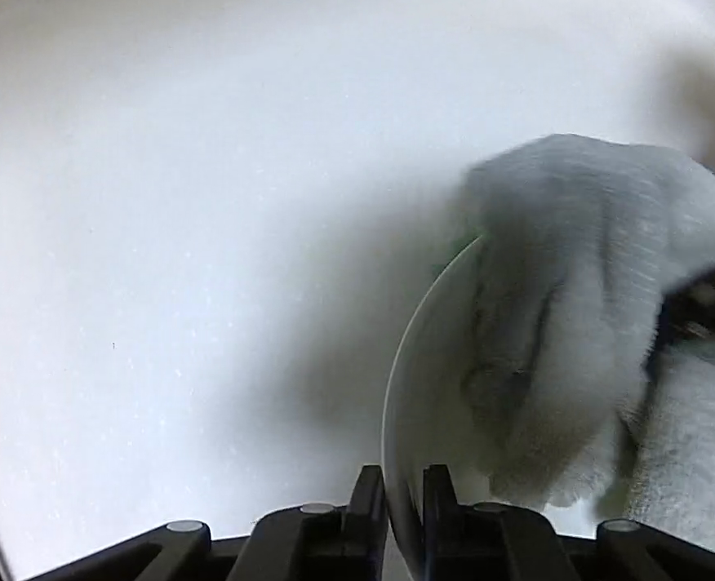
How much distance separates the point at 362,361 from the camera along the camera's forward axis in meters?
0.239

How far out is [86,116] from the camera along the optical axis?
29.8 centimetres

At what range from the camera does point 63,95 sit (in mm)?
306

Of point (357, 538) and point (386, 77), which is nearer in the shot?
point (357, 538)

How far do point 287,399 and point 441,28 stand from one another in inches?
9.04

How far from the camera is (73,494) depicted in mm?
212

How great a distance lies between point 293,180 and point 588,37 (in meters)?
0.207

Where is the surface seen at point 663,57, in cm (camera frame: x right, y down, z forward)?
(18.8, -15.2, 33.0)

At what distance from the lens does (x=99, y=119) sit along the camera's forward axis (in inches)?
11.66

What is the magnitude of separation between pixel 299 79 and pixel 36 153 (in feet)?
0.477

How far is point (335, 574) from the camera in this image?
9.6 centimetres

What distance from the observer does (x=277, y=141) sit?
11.30 inches

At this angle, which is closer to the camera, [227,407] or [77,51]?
[227,407]

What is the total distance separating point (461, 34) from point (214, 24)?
0.470 feet

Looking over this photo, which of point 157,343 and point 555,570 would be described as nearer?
point 555,570

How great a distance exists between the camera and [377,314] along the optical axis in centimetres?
24.8

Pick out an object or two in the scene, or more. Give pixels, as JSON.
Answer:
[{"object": "bowl", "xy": [408, 347]}]

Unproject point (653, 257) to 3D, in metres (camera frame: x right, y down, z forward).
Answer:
(0.082, -0.011, 0.157)
